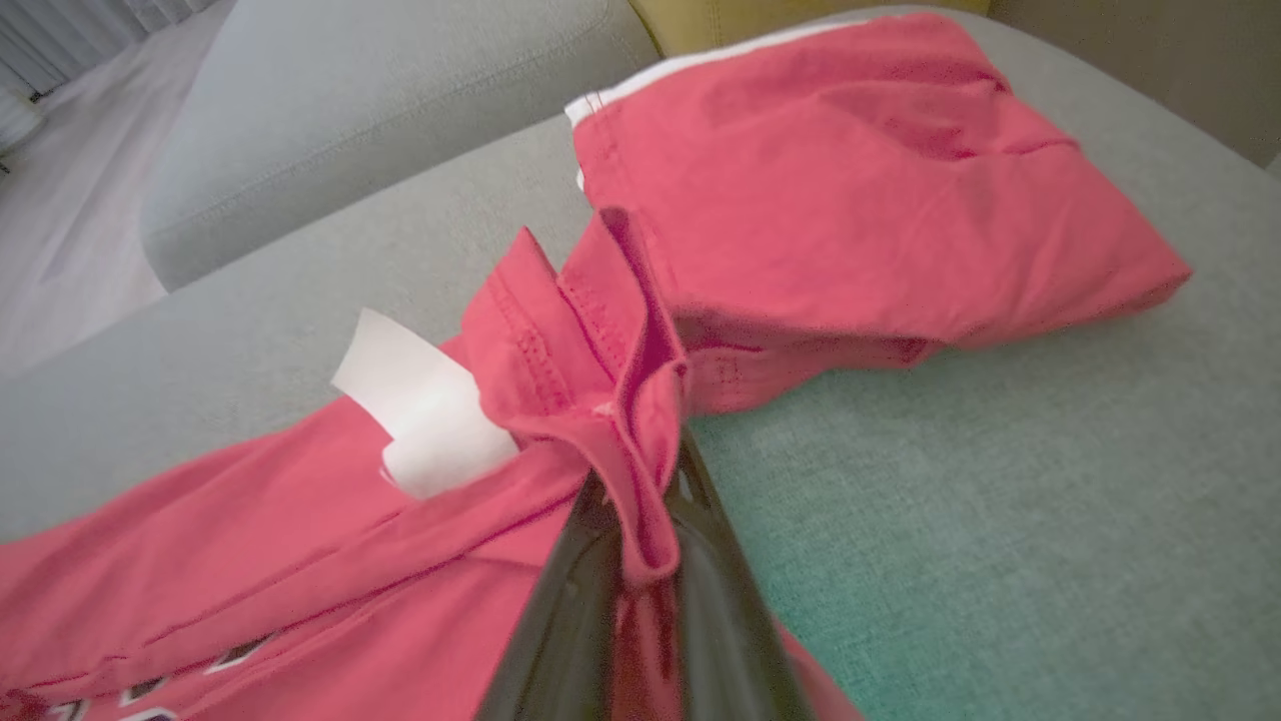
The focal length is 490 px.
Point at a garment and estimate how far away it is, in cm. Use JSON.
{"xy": [794, 261], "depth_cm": 13.9}
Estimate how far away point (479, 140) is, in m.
0.45
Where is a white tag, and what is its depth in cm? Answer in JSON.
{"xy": [397, 377], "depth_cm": 13.4}
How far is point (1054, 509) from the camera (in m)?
0.13
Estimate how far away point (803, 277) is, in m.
0.14
